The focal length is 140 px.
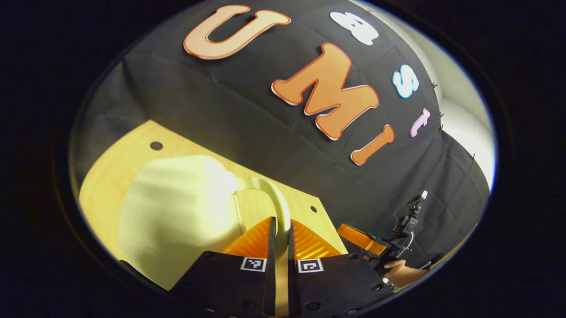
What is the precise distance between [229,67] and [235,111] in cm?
20.4

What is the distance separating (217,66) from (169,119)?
0.333m

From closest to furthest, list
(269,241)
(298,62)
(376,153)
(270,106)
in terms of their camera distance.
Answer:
(269,241) < (298,62) < (270,106) < (376,153)

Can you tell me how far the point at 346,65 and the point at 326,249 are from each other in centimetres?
62.0

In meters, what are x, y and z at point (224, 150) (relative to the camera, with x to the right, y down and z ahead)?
(-0.269, -0.059, 0.621)

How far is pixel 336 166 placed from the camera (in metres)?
0.774

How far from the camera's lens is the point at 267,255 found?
0.244 ft

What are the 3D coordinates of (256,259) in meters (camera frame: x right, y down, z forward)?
(-0.015, 0.066, 0.065)

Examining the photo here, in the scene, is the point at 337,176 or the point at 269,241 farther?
the point at 337,176

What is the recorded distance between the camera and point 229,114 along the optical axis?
0.499 meters

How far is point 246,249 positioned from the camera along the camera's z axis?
0.082 meters

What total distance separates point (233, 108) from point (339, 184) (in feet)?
2.542

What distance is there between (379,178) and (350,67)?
77.5cm

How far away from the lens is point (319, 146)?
26.44 inches

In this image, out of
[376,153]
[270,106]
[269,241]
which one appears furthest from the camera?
[376,153]

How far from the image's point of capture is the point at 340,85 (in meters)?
0.449

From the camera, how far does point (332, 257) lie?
64mm

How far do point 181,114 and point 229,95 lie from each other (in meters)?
0.230

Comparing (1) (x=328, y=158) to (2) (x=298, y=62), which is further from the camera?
(1) (x=328, y=158)

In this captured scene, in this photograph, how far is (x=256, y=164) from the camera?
709mm

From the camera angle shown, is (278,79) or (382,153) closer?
(278,79)

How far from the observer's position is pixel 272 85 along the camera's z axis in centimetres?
43.3

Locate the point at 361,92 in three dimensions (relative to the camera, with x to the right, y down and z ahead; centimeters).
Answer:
(34.3, -34.3, 47.4)
